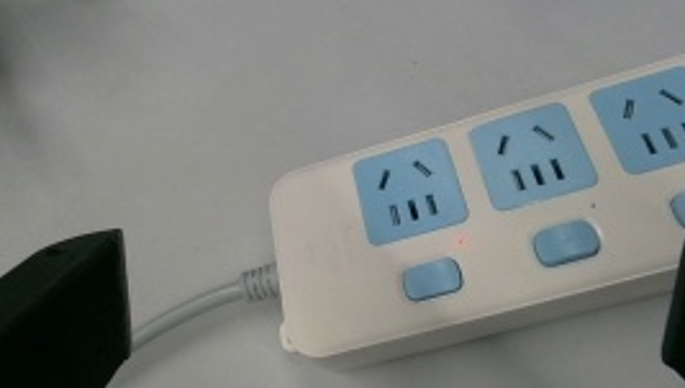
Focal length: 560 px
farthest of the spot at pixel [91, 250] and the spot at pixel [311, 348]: spot at pixel [311, 348]
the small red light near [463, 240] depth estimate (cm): 17.9
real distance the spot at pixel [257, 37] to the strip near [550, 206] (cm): 17.5
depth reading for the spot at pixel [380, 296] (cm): 17.8
